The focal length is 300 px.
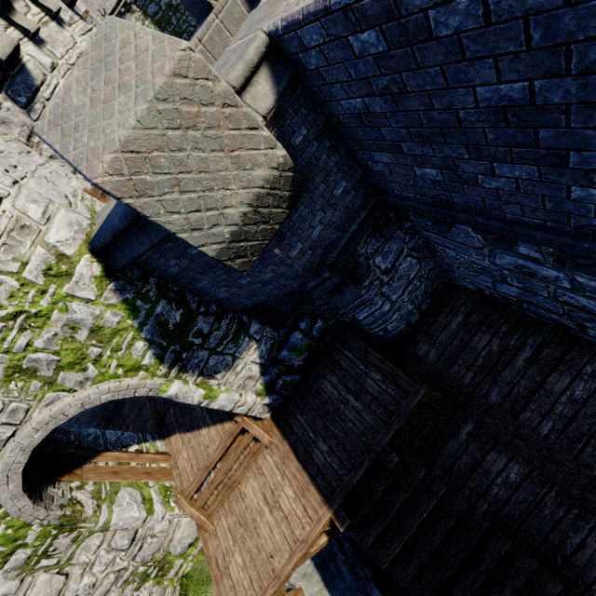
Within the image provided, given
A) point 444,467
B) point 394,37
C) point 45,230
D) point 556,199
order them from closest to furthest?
point 394,37 → point 556,199 → point 45,230 → point 444,467

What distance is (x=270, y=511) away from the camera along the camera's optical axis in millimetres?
6254

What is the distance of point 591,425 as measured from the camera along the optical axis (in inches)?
209

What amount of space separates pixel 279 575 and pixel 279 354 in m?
4.09

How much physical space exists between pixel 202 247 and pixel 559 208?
3.29 metres

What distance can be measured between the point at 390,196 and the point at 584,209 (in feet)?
7.65

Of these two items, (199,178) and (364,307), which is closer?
(199,178)

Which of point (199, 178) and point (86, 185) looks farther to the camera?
point (86, 185)

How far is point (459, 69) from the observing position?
6.77ft

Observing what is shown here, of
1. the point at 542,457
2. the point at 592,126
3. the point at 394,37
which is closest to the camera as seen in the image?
the point at 592,126

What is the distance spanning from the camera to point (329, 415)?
249 inches

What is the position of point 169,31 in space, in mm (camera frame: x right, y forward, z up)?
(-12890, 29781, 26664)

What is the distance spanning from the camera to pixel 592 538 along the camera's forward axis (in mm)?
4789

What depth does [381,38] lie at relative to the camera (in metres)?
2.24

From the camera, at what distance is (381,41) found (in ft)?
7.42

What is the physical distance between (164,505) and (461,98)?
904 cm

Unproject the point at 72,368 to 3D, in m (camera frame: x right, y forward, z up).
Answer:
(-3.51, 4.63, -1.09)

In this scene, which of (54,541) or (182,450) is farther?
(182,450)

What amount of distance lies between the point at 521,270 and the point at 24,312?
7.52 metres

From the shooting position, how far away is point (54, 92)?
659 cm

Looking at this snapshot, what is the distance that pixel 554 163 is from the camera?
2238 mm

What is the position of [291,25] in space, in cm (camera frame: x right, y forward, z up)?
(-5, 270, 247)

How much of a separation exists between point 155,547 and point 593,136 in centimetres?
985
